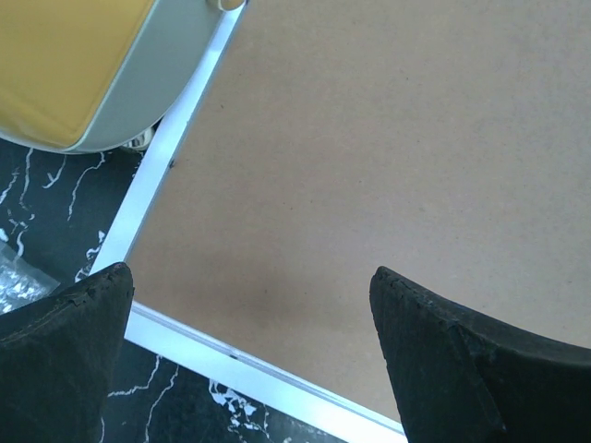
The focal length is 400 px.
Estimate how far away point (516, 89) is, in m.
0.23
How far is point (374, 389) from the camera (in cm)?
21.7
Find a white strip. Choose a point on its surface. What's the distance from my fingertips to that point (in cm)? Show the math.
Where the fingertips would meet: pixel (250, 273), depth ≈ 14.9 cm
White strip: pixel (156, 332), depth ≈ 21.9 cm
Forward = object depth - fingertip depth = 21.9 - 14.9 = 7.0 cm
Right of the fingertips ≈ -5.3 cm
Down from the fingertips ≈ 4.1 cm
Straight-line distance = √(forward² + right² + down²) = √(7.0² + (-5.3)² + 4.1²) = 9.7 cm
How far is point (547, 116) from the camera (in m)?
0.23
